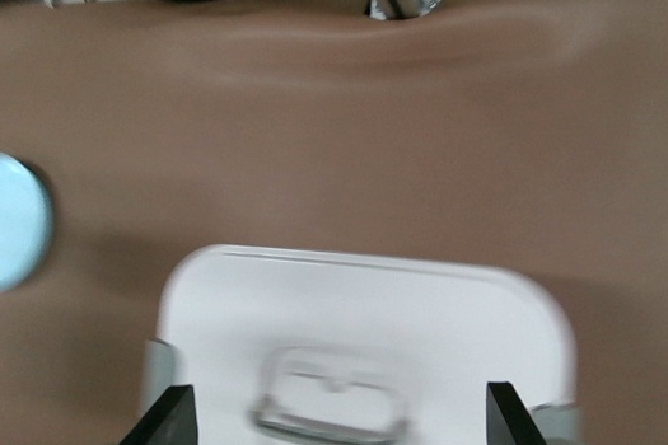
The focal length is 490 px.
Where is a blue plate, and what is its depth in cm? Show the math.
Pixel: (8, 210)
Edges: (8, 155), (8, 289)
Size in the image = 289 - 155 = 134 px
Actual size ~ 18.4 cm
Depth = focal length * actual size / size in the image = 490 * 18.4 / 134 = 67.3 cm
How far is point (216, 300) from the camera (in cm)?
40.3
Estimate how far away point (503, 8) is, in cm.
51.0
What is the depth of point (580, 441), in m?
0.46
